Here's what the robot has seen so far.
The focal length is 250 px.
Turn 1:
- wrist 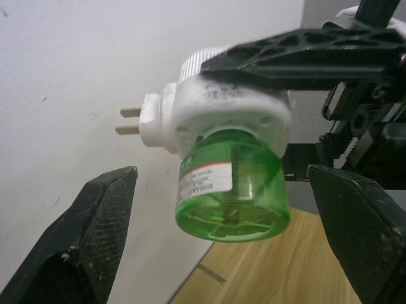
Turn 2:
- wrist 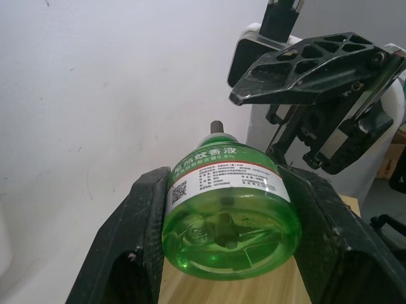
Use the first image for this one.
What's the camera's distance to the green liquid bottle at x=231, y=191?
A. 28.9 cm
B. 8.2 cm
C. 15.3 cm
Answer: B
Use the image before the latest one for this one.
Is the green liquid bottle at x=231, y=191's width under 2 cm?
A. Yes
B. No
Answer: B
